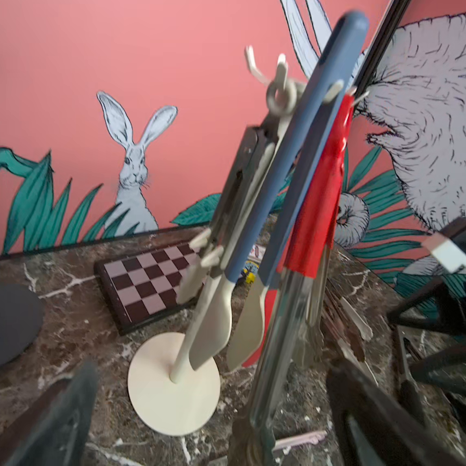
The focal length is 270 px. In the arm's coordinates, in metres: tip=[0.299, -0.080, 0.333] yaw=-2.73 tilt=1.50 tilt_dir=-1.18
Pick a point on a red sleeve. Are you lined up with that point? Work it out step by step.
Red sleeve: pixel (314, 213)
Spot straight below the gripper: below the image
Gap right in the image ≈ 0.075 m
Gap up in the image ≈ 0.109 m
Image right, in the arm's axes = (cos(yaw), sin(yaw)) = (cos(-2.73), sin(-2.73)) = (-0.916, -0.400)
Image up, in the arm's axes = (-sin(yaw), cos(yaw)) = (0.400, -0.916)
Move = gap right × image right + gap up × image up = 0.075 × (-0.916, -0.400) + 0.109 × (0.400, -0.916) = (-0.025, -0.130) m
Goal = tip + move = (0.299, -0.080) + (-0.025, -0.130) = (0.274, -0.210) m
Length of the move = √((-0.025)² + (-0.130)²) = 0.132 m
Lined up (within 0.02 m)? 0.132 ≥ 0.02, so no
